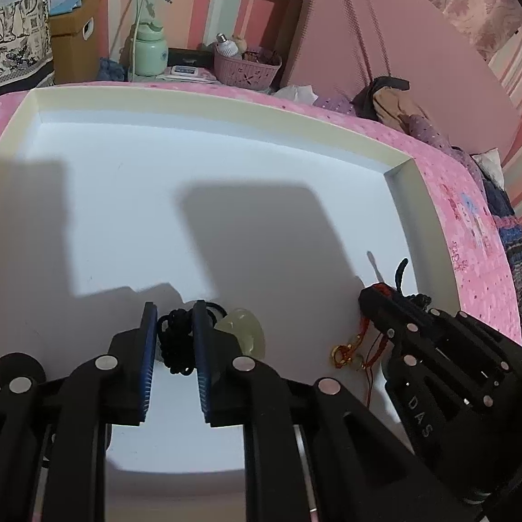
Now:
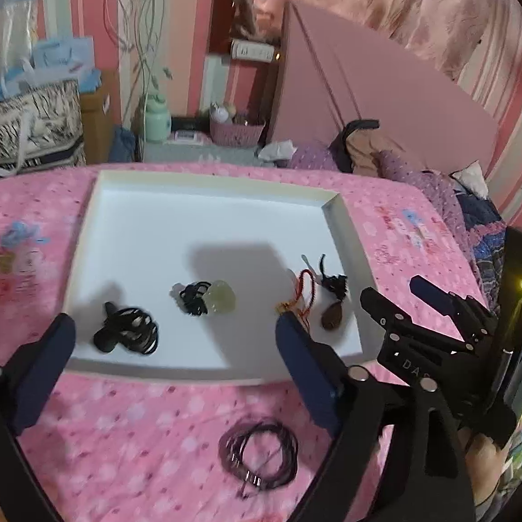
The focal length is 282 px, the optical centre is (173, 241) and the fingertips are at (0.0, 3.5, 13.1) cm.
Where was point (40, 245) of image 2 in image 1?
out of view
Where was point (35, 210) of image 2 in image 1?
out of view
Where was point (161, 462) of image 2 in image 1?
out of view
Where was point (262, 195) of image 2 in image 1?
[302, 142]
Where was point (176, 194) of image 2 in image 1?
[160, 127]
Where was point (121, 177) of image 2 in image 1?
[68, 99]
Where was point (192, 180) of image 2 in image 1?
[193, 104]
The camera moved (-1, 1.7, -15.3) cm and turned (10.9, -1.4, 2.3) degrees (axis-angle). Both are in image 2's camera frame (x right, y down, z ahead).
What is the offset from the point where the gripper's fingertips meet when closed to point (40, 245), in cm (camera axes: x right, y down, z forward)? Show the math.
In image 1: out of view, so can't triangulate
Estimated depth ≈ 29.5 cm
Right of the camera ≈ -15.1 cm
Down from the camera ≈ 0.4 cm
From the fingertips = (right, down, depth) − fingertips = (-15.1, 0.4, 29.5) − (0.0, 3.5, 13.1) = (-15.1, -3.1, 16.4) cm
Would the fingertips close on that exact spot? no
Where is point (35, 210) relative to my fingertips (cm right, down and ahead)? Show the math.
In image 1: out of view, so can't triangulate
Estimated depth ≈ 30.9 cm
Right of the camera ≈ -16.6 cm
Down from the camera ≈ -3.7 cm
From the fingertips = (right, down, depth) − fingertips = (-16.6, -3.7, 30.9) − (0.0, 3.5, 13.1) = (-16.6, -7.2, 17.8) cm
Would the fingertips close on that exact spot? no
